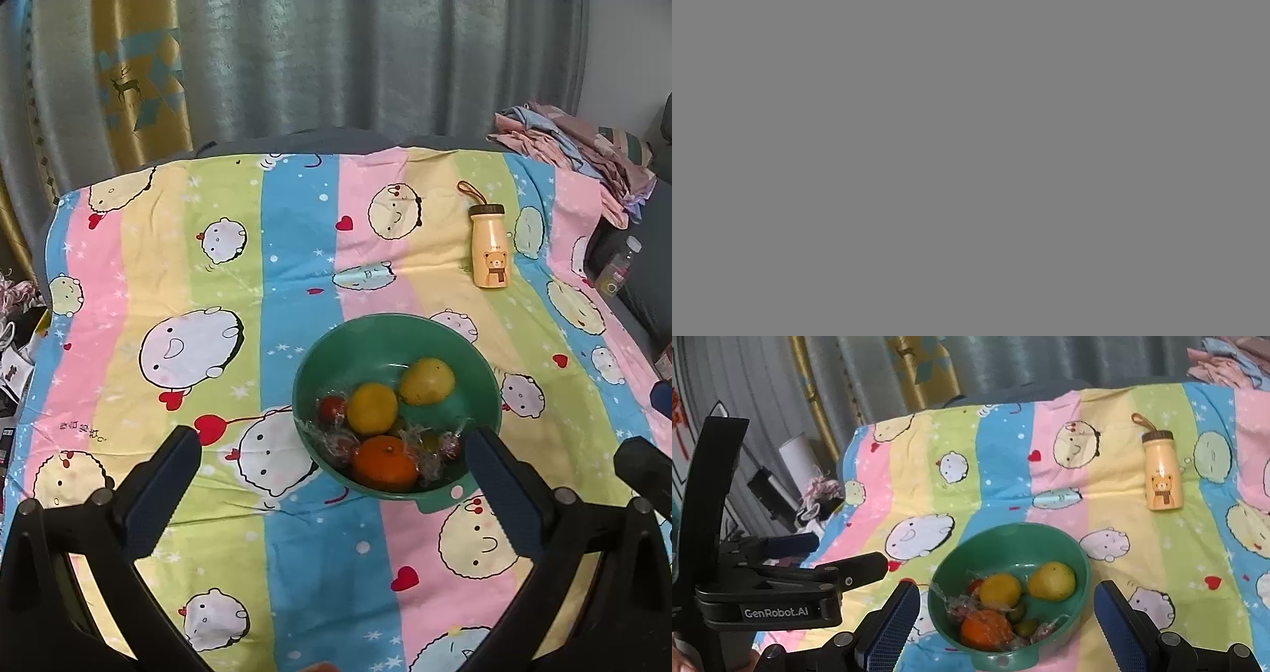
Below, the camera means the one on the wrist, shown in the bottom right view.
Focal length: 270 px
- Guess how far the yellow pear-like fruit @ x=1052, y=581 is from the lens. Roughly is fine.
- Approximately 340 mm.
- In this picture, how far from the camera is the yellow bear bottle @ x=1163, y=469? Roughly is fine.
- It's about 416 mm away.
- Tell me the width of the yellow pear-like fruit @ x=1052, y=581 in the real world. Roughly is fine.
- 66 mm, roughly.
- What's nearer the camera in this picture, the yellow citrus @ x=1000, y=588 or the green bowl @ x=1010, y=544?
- The yellow citrus sits closer.
